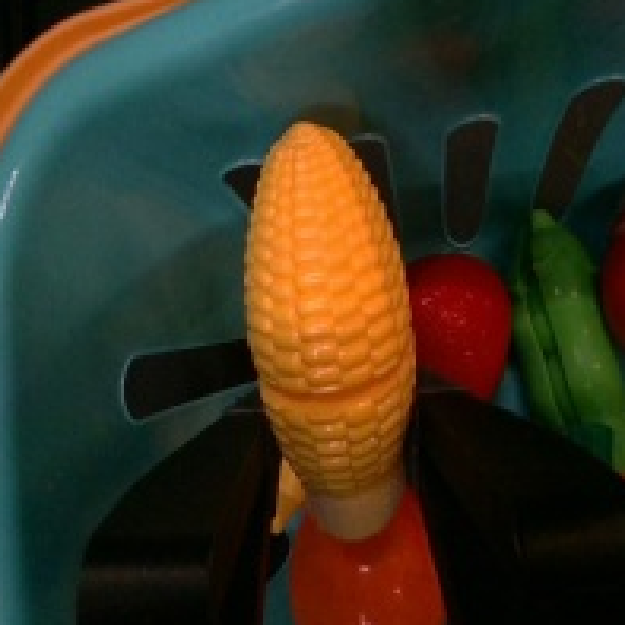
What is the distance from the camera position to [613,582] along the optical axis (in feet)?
0.232

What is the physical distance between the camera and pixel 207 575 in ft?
0.231

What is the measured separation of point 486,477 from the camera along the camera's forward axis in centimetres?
8.1

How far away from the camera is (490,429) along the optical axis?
0.095m

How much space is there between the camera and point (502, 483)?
7.9 cm

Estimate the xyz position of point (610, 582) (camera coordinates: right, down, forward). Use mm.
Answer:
(43, 29, 71)

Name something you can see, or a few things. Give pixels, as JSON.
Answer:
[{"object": "teal basket", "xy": [112, 280]}, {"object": "corn", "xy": [334, 296]}]

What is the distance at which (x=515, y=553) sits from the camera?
7.2 centimetres

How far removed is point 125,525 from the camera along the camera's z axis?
3.01 inches

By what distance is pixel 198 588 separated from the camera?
0.230ft
